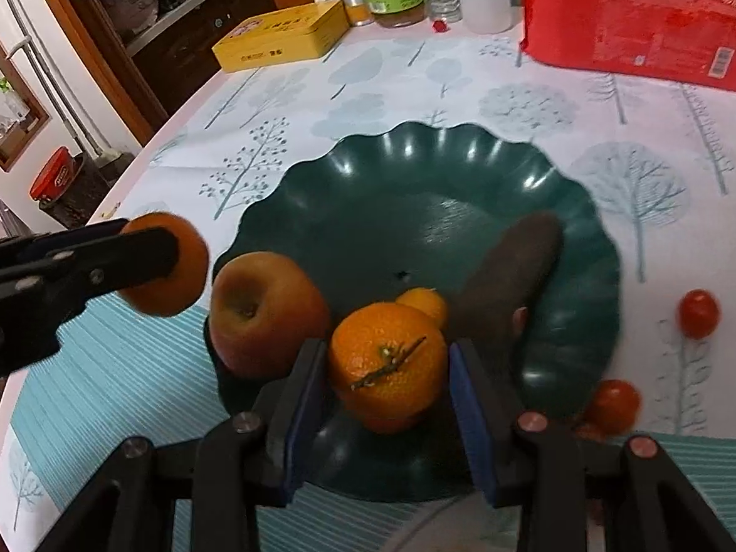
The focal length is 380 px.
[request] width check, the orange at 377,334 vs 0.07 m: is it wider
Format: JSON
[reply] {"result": false}
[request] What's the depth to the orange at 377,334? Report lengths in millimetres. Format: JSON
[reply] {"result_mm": 116}
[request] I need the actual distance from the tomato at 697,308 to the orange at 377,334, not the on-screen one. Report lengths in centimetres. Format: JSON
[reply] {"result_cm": 17.5}
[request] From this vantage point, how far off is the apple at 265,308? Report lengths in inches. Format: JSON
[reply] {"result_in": 6.8}
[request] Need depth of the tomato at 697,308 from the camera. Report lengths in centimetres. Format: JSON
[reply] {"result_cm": 15.6}
